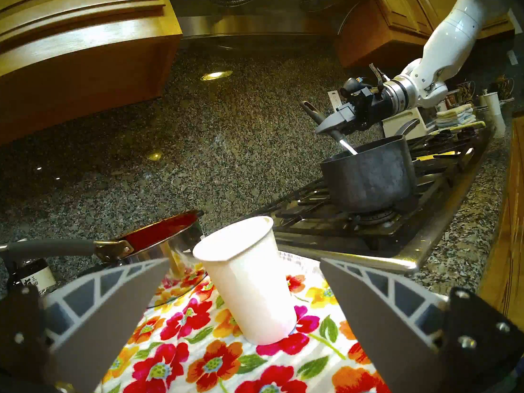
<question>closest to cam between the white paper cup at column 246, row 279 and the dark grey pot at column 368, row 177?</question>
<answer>white paper cup</answer>
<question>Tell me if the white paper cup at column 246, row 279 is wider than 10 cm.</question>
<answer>no</answer>
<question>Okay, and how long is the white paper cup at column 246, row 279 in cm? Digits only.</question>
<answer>12.8</answer>
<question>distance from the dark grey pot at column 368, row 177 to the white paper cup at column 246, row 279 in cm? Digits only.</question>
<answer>25.0</answer>
